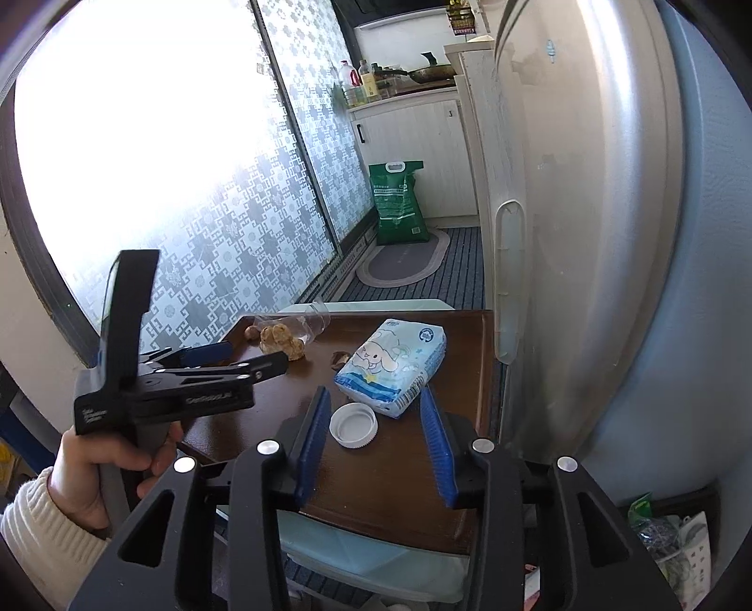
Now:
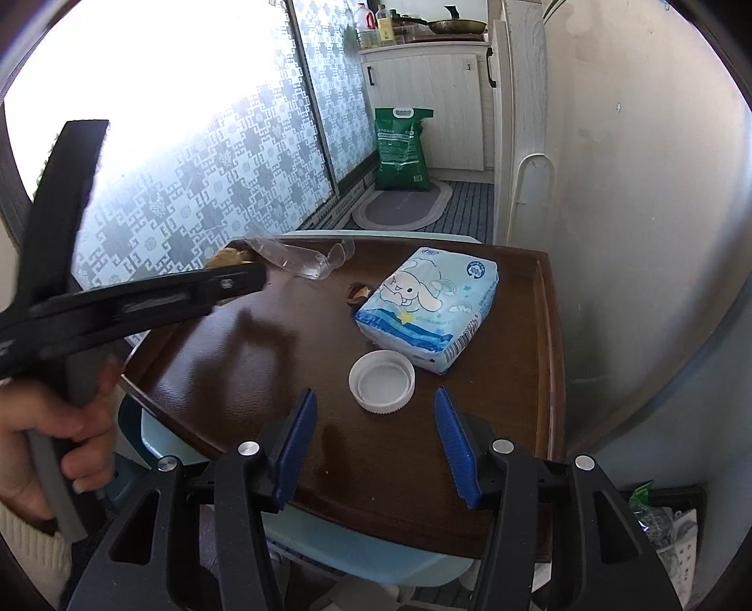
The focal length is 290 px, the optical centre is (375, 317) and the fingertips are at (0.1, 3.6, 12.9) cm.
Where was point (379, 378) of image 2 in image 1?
[352, 422]
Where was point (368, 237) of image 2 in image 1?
[342, 313]
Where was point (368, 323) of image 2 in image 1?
[342, 384]
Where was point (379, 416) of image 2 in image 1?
[352, 450]
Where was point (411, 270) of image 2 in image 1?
[377, 340]
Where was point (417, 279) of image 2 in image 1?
[381, 347]
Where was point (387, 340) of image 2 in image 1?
[356, 395]
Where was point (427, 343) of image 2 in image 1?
[384, 396]
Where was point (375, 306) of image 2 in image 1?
[348, 370]
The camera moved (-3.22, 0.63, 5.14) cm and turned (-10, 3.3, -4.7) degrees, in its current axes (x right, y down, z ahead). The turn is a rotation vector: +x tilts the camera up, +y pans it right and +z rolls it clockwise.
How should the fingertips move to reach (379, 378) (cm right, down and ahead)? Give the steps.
In image 1: (352, 422)
Lens distortion: small
Corrected for the turn = (352, 422) rotated by (10, -3.3, 4.7) degrees = (330, 365)
Shift in x = 330 - 379 = -49 px
Pixels from centre = 330 - 375 = -45 px
Depth = (focal length * move right - pixels from centre * move ahead) / shift = (290 * (-3.22) - (-45) * 5.14) / (-49) = (-933.8 - (-231.3)) / (-49) = -702.5 / (-49) = 14.3 cm
Right of the camera = (x - centre x) * depth / focal length = (379 - 375) * 14.3 / 290 = 0.2 cm
Down from the camera = (y - centre y) * depth / focal length = (378 - 317) * 14.3 / 290 = 3.0 cm
From the fingertips = (right, down, depth) - fingertips = (0.2, 3.0, 14.3) - (0.1, 3.6, 12.9) = (0.1, -0.6, 1.4) cm
If I closed now, would that point be between the fingertips? maybe
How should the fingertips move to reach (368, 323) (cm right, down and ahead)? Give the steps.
In image 1: (342, 384)
Lens distortion: small
Corrected for the turn = (342, 384) rotated by (10, -3.3, 4.7) degrees = (323, 329)
Shift in x = 323 - 368 = -45 px
Pixels from centre = 323 - 375 = -52 px
Depth = (focal length * move right - pixels from centre * move ahead) / shift = (290 * (-3.22) - (-52) * 5.14) / (-45) = (-933.8 - (-267.28)) / (-45) = -666.52 / (-45) = 14.8 cm
Right of the camera = (x - centre x) * depth / focal length = (368 - 375) * 14.8 / 290 = -0.4 cm
Down from the camera = (y - centre y) * depth / focal length = (323 - 317) * 14.8 / 290 = 0.3 cm
From the fingertips = (right, down, depth) - fingertips = (-0.4, 0.3, 14.8) - (0.1, 3.6, 12.9) = (-0.5, -3.3, 1.9) cm
If I closed now, would that point be between the fingertips? no
